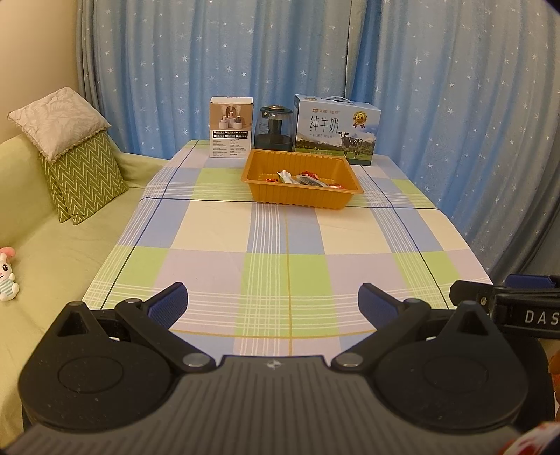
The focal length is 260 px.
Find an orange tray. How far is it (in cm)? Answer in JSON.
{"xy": [263, 165], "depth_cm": 72.2}
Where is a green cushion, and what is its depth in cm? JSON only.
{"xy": [88, 177], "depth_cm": 100.6}
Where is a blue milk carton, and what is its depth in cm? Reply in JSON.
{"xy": [335, 125], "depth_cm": 77.1}
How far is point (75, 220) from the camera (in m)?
0.976
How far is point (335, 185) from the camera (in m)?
0.623
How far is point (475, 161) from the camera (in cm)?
90.8
